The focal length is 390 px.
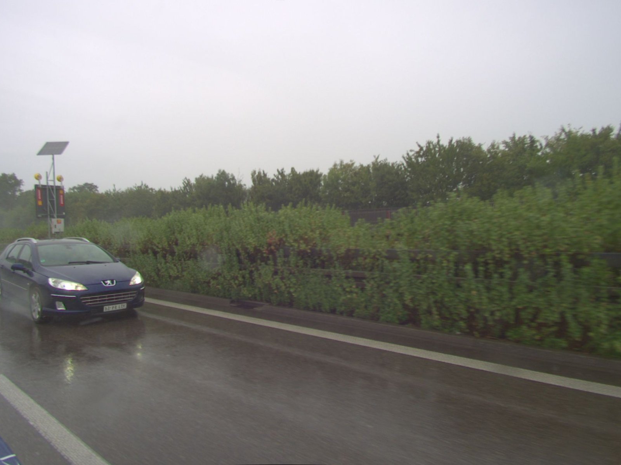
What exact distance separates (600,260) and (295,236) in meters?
5.03

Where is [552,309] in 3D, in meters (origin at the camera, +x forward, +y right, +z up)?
(5.12, 3.04, -0.95)

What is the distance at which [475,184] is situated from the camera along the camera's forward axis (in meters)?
28.3

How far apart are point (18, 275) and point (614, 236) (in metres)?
10.4

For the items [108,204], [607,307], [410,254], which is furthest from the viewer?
[108,204]

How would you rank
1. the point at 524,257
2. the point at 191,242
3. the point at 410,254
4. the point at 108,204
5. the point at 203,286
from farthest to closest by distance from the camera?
the point at 108,204
the point at 191,242
the point at 203,286
the point at 410,254
the point at 524,257

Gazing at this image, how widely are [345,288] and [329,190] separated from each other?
1100 inches

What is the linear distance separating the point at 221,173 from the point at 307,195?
10884 millimetres

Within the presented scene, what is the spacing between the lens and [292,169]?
37.9 m

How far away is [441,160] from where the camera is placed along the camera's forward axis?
29.4 meters

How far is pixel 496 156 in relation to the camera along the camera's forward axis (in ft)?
91.7

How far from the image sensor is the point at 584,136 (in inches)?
1036

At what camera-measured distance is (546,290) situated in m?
5.21

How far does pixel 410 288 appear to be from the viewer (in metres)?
6.32

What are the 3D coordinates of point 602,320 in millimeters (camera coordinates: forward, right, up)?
(4714, 3340, -987)

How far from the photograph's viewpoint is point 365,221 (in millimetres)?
8073

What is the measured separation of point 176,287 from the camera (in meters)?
9.77

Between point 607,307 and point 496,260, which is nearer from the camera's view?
point 607,307

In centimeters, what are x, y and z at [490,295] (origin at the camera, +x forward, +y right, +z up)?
(539, 240, -82)

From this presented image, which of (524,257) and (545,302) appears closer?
(545,302)

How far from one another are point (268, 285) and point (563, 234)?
524 centimetres

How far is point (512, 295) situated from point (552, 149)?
24654mm

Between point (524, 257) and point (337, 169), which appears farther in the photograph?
point (337, 169)
